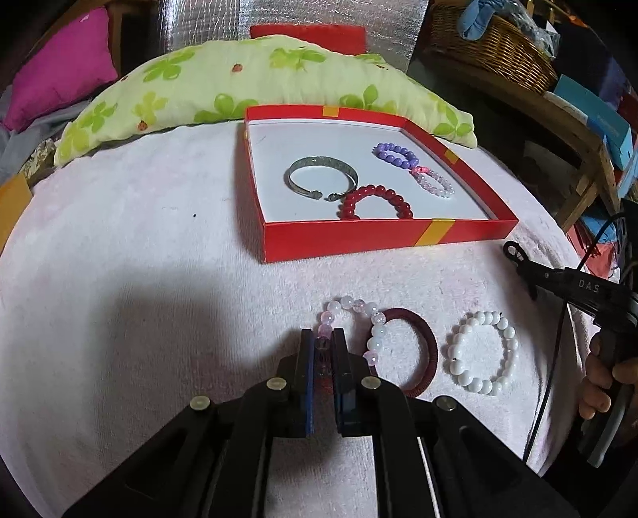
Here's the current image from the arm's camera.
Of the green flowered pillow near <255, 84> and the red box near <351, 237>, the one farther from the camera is the green flowered pillow.
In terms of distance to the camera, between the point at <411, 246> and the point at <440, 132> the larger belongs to the point at <440, 132>.
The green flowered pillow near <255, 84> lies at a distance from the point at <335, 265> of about 0.327 meters.
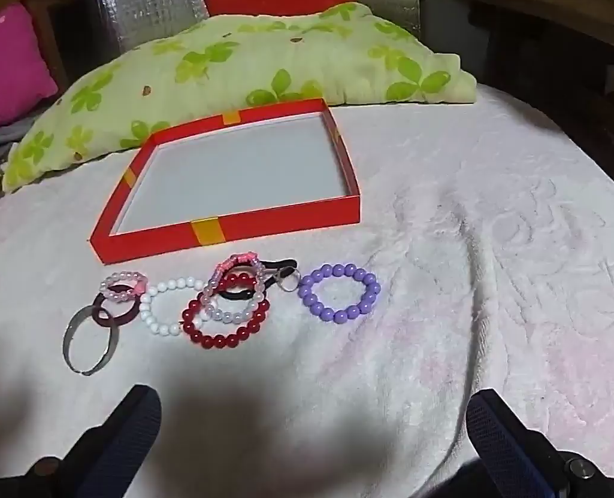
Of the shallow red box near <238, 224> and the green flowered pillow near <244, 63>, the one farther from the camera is the green flowered pillow.
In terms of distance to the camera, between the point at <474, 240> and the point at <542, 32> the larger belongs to the point at <542, 32>.
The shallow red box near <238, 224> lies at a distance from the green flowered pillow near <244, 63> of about 0.344 meters.
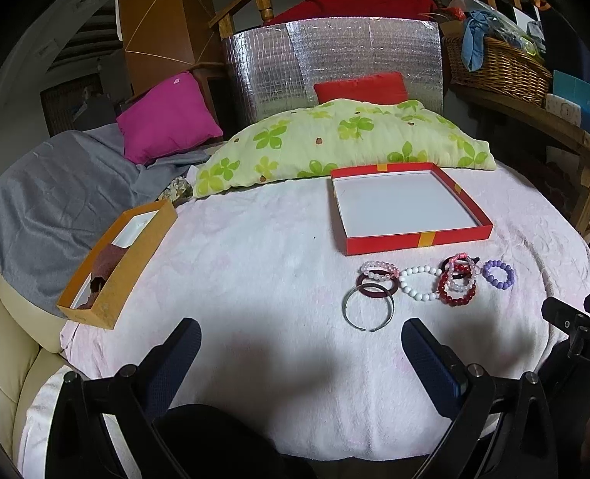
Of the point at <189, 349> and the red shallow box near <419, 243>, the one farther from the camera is the red shallow box near <419, 243>.
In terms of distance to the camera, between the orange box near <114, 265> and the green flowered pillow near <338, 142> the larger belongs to the green flowered pillow.
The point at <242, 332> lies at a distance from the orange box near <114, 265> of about 0.319 meters.
